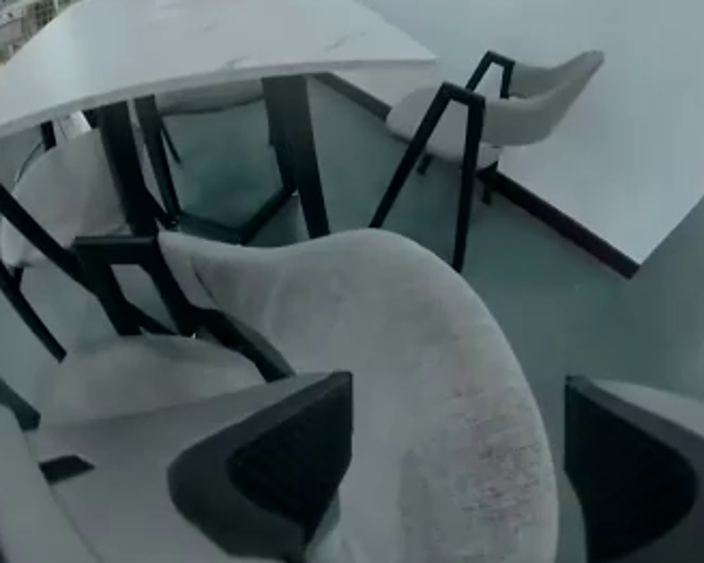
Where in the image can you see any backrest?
x=408, y=327

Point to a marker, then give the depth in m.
Not in the image.

